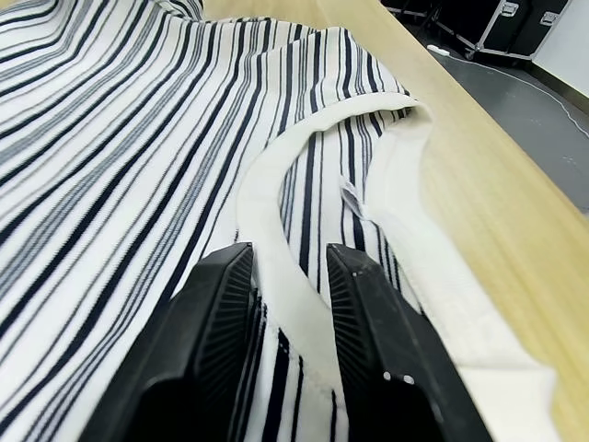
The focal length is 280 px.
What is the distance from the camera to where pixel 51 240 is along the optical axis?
0.100m

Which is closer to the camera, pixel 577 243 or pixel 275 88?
pixel 577 243

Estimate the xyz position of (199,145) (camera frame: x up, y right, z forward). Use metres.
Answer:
(0.050, -0.053, 0.153)

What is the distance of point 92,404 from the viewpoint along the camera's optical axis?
0.077 meters

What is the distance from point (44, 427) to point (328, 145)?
158 mm

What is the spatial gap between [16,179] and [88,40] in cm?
14.4

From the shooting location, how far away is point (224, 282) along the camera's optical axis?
0.069 metres

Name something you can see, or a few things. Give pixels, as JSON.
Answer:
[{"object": "collar band", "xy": [276, 183]}]

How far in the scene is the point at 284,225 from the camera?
116 millimetres

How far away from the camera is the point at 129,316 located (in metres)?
0.091

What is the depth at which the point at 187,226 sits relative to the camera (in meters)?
0.116

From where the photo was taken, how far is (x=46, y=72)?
0.540 ft

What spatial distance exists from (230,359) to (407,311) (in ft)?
0.148

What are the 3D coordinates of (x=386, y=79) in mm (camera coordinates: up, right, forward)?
(120, 69, 214)

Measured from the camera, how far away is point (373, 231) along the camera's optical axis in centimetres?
12.4

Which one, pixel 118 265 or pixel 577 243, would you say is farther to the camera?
pixel 577 243

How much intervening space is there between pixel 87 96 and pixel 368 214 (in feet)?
0.576
